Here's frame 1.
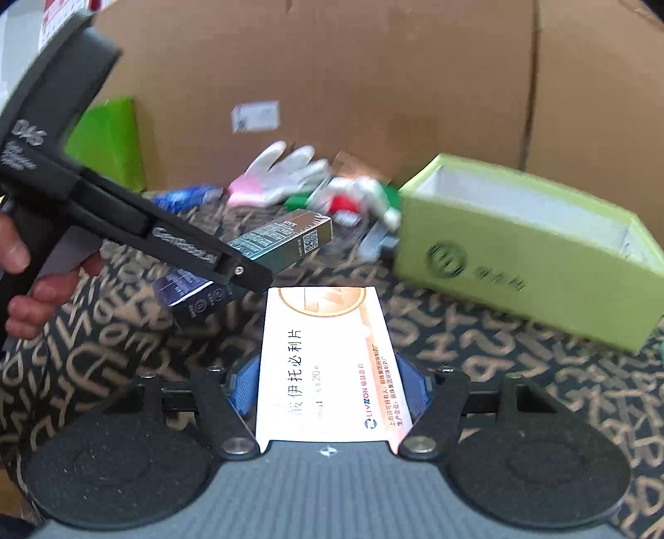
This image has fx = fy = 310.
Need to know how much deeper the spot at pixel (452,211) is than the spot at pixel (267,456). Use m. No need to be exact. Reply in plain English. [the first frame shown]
By about 0.15 m.
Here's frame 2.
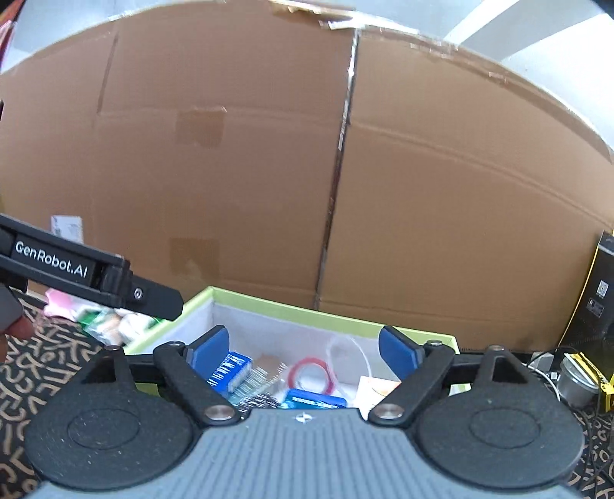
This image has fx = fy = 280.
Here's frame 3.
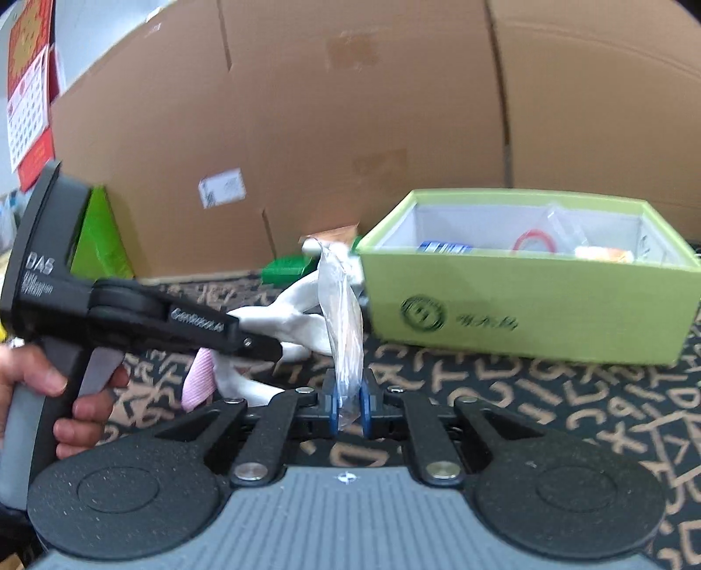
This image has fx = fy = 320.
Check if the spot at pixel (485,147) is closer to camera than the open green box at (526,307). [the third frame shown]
no
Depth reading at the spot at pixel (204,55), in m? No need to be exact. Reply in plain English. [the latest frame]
Roughly 0.33 m.
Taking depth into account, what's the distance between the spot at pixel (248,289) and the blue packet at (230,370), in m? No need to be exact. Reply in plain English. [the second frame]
Around 0.11 m, point to point.
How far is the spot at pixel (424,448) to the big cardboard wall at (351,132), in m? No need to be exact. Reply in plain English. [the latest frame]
Best guess: 0.38 m.
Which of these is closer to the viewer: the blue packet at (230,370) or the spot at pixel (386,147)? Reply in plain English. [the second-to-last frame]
The closer one is the blue packet at (230,370).
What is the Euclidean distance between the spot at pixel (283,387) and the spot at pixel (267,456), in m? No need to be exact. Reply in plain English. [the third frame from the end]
Around 0.04 m, point to point.
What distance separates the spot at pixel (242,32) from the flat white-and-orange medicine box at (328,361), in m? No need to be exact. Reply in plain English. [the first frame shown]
Somewhere around 0.46 m.
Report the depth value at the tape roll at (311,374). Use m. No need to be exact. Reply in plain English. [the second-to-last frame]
The depth is 0.28 m.
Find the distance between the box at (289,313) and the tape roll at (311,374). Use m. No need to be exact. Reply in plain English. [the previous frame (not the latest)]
0.07 m
